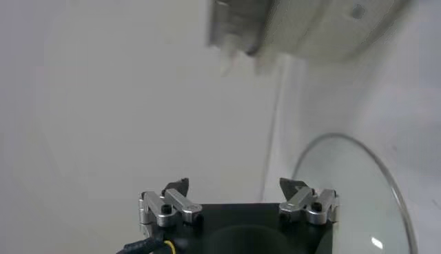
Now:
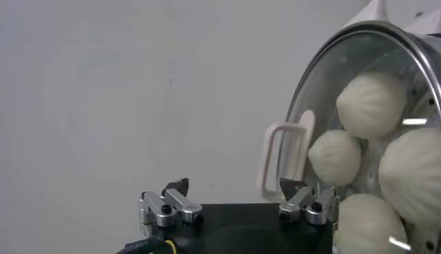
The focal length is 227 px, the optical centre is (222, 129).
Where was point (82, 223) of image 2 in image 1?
[55, 76]
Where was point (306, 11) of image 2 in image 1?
out of view
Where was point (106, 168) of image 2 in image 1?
[71, 26]
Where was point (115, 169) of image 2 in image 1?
[79, 27]
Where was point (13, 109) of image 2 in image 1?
out of view
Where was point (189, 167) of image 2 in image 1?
[147, 25]
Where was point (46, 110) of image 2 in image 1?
out of view
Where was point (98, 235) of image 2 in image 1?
[71, 86]
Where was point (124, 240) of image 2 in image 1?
[94, 90]
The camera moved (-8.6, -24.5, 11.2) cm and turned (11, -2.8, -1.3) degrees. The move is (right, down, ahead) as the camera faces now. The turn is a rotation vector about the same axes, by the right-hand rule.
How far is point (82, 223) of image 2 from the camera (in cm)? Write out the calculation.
In image 1: (55, 76)
Lens distortion: small
Without the rotation = (55, 76) rotated by (-11, 2.8, 1.3) degrees = (76, 118)
Disparity in y = 118 − 223 = -105 px
Pixels from centre = 118 − 129 = -11 px
Depth = (focal length × move down − pixels from centre × move ahead) ÷ disparity = (227 × (-24.5) − (-11) × 11.2) ÷ (-105) = (-5561.5 − (-123.2)) ÷ (-105) = -5438.3 ÷ (-105) = 51.8 cm
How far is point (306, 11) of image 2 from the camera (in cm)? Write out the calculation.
In image 1: out of view, so can't triangulate
Estimated depth ≈ 55.3 cm
